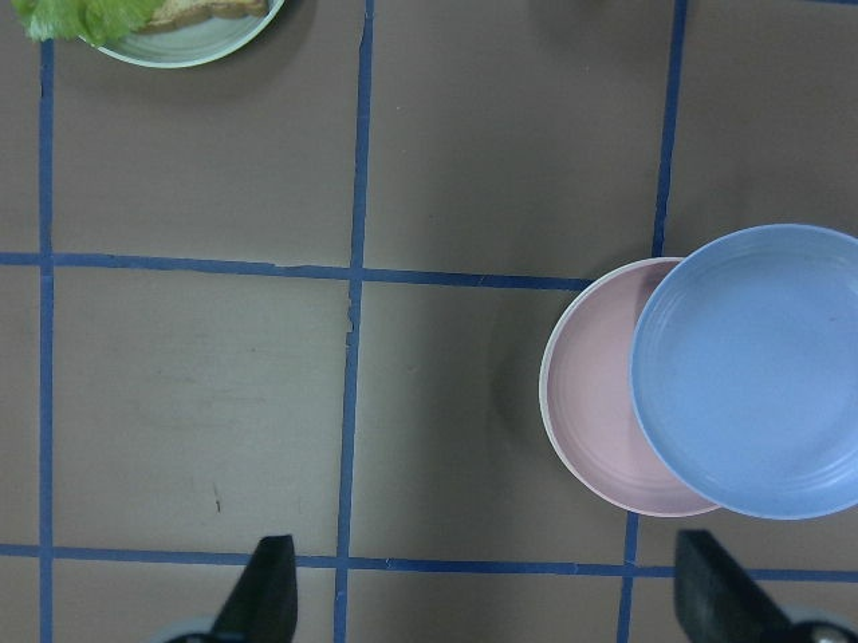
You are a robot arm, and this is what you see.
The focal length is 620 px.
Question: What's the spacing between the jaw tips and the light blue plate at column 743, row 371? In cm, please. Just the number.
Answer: 40.1

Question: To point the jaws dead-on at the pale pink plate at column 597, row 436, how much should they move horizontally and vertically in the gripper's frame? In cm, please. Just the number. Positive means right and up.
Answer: [12.2, -7.1]

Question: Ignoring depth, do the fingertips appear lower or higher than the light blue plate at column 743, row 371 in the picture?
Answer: lower

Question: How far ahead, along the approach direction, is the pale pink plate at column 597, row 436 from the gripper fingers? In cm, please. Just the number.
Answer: 34.2

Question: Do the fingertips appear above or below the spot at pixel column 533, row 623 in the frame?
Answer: above

